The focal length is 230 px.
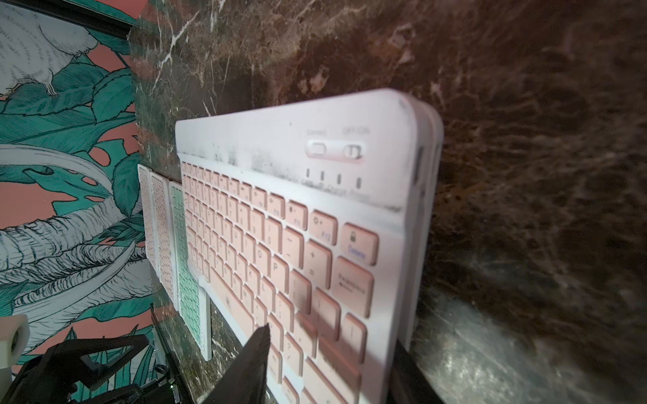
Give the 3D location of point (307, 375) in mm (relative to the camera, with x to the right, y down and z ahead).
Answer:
(-5, 68, 98)

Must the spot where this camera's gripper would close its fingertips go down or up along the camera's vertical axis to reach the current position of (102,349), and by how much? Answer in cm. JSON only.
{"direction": "down", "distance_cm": 10.7}

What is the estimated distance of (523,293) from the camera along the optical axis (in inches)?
3.38

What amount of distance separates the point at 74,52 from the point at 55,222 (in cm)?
36.9

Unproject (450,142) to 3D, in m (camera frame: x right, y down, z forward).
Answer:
(0.056, -0.026, 0.098)

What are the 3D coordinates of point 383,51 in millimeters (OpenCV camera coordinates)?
(32, -73, 113)

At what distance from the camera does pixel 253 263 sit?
13.3 centimetres

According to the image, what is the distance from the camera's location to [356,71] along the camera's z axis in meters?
0.12

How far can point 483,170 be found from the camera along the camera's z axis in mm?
90

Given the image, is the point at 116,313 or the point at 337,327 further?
the point at 116,313

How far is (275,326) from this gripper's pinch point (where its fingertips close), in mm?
33

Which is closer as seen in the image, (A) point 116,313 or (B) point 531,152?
(B) point 531,152

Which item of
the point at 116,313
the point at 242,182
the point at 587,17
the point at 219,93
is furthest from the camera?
the point at 116,313

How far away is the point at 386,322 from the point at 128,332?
926 millimetres

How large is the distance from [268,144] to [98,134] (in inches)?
27.78

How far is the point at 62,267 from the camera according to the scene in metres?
0.56

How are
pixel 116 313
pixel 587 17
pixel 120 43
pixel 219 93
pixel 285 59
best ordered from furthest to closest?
pixel 116 313
pixel 120 43
pixel 219 93
pixel 285 59
pixel 587 17

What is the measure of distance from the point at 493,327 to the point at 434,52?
111mm

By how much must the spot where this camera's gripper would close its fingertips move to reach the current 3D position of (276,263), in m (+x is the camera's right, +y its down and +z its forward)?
(-0.022, -0.025, 0.017)

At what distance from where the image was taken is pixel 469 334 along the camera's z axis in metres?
0.10

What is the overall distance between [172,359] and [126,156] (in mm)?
505

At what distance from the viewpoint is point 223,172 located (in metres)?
0.16

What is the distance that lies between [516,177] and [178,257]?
460 millimetres

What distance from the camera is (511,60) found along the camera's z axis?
8.1cm

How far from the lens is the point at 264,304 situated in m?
0.12

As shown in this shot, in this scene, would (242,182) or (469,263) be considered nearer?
(469,263)

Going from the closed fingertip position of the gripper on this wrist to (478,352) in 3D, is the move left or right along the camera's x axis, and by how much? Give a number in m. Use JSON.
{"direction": "right", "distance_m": 0.068}
